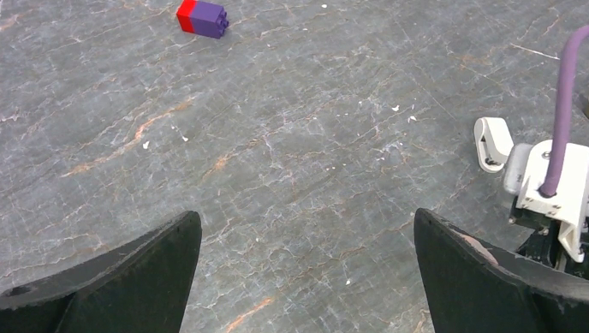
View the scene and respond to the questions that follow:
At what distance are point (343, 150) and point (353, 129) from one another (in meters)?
0.032

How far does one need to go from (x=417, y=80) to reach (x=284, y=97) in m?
0.179

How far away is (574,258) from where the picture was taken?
9.36 inches

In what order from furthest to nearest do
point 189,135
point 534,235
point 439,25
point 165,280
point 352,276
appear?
point 439,25
point 189,135
point 352,276
point 534,235
point 165,280

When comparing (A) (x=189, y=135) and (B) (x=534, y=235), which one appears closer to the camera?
(B) (x=534, y=235)

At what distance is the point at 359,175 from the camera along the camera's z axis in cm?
43.2

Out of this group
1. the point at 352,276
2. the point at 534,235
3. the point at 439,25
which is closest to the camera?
the point at 534,235

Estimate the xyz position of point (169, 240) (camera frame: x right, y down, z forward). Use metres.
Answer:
(-0.039, 0.023, 0.115)

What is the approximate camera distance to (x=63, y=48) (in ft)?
1.732

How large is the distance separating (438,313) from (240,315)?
11.37 inches

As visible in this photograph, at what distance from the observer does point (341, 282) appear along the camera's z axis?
1.247 ft

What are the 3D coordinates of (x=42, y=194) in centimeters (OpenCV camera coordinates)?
(-28.8, 3.3, 43.3)

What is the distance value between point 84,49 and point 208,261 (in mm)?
357

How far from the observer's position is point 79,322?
0.234 feet

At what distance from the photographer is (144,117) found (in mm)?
475

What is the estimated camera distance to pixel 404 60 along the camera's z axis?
1.654 ft

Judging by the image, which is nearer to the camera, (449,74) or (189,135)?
(189,135)

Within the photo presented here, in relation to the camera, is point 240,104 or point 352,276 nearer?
point 352,276

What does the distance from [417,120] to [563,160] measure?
25.7 cm

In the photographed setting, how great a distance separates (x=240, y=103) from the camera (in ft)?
1.576

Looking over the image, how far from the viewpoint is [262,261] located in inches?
15.44

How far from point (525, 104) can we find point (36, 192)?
1.997 feet

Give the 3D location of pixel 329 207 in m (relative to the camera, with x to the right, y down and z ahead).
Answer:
(0.040, 0.046, 0.416)
